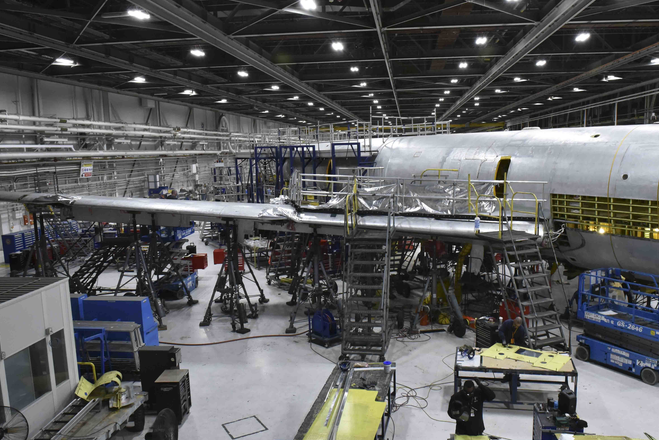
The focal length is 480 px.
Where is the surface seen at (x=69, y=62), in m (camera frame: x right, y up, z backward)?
(-10.44, 6.33, -20.35)

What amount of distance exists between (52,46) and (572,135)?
17.2m

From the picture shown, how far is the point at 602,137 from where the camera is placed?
13.4 m

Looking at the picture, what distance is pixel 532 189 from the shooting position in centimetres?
1467

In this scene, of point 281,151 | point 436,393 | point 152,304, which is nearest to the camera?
point 436,393

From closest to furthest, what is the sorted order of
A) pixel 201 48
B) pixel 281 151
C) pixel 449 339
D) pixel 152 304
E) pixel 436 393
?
pixel 436 393, pixel 449 339, pixel 152 304, pixel 201 48, pixel 281 151

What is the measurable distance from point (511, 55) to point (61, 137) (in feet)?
70.8

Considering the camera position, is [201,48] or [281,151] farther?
[281,151]

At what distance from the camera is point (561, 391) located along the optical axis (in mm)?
8009

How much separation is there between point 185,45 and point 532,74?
16.1 m

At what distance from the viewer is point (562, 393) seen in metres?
7.99

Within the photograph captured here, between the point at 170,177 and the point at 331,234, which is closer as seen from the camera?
the point at 331,234

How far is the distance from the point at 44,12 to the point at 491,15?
12.7 meters

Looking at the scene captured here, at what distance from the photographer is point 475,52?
19.6 m

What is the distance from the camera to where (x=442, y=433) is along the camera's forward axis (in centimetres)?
931

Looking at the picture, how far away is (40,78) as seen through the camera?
2439 cm

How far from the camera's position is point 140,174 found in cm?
3482

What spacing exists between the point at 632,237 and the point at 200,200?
20479 millimetres

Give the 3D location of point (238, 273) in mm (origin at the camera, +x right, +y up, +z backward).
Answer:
(-3070, -1845, -16482)

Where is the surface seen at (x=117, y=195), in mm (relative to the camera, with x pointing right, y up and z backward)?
(-13755, 1549, -32224)

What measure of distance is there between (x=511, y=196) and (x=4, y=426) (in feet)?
45.9

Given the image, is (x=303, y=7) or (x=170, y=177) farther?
(x=170, y=177)

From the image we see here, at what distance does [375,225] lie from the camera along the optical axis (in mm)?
15019
